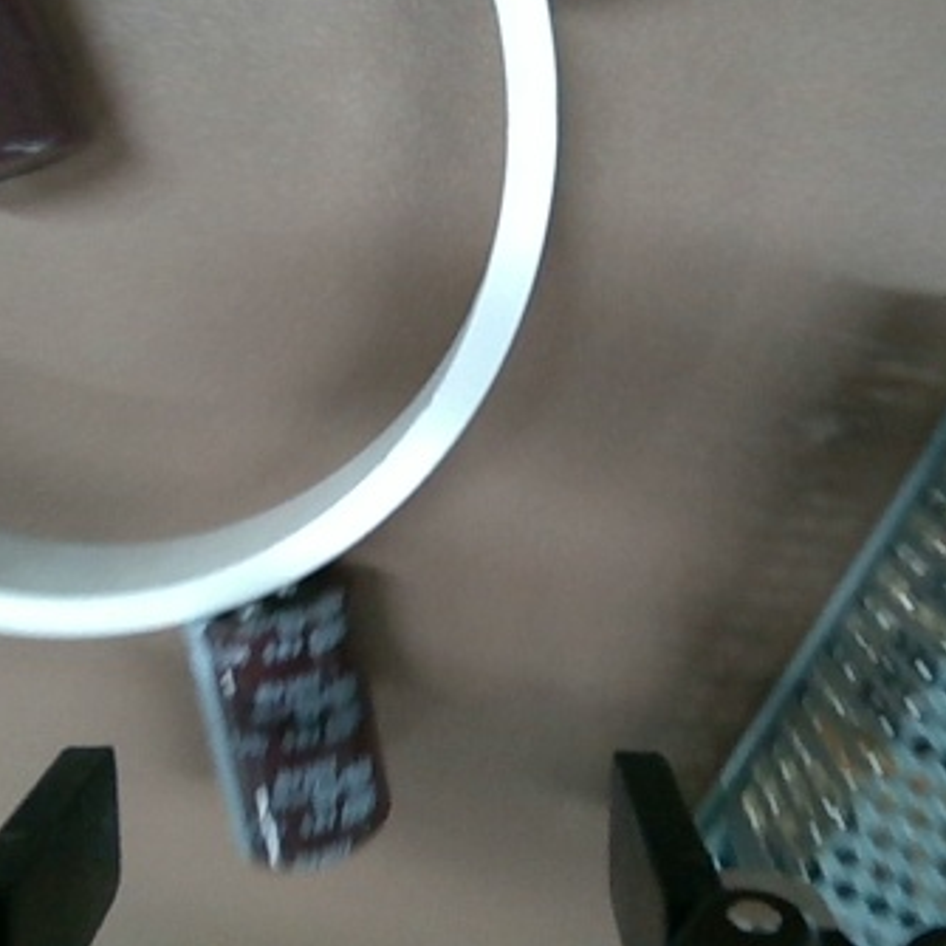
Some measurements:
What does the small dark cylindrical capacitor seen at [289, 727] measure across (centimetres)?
roughly 2.8 centimetres
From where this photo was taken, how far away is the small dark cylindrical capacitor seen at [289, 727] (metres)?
roughly 0.186 metres
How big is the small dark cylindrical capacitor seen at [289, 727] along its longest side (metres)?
roughly 0.048 metres
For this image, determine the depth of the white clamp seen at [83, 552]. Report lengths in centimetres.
roughly 20.2 centimetres
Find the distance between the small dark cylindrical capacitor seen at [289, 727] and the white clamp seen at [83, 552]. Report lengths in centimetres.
roughly 5.2 centimetres
